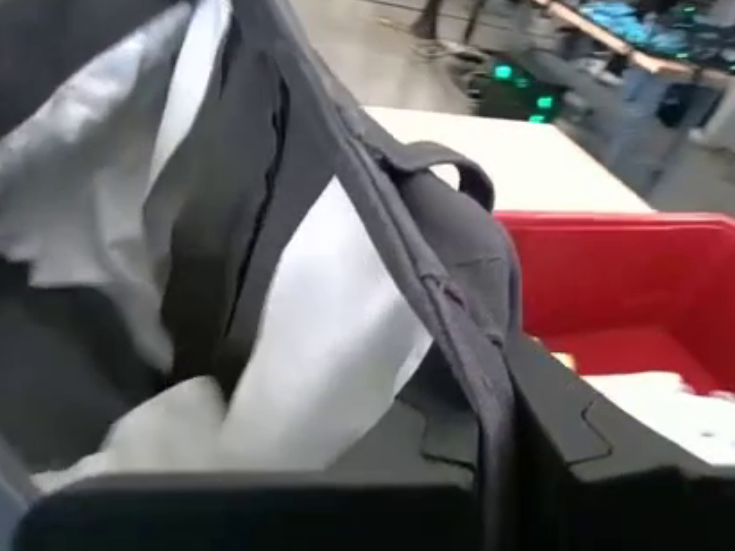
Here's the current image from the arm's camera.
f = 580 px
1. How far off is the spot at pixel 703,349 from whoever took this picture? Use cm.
roughly 82.1 centimetres
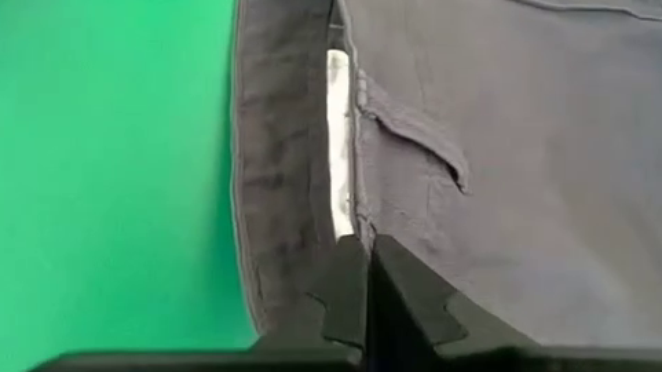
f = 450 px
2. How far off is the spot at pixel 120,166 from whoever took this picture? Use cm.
roughly 19.0 centimetres
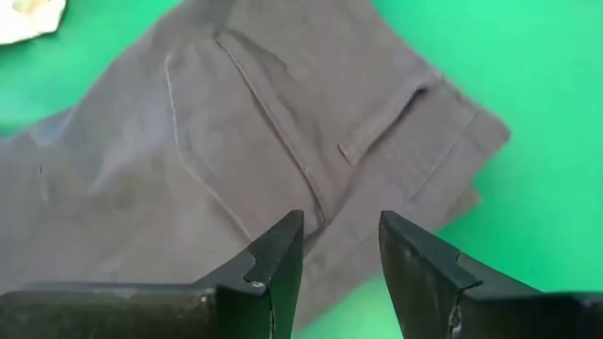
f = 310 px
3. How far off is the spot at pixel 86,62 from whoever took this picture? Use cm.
roughly 32.3 centimetres
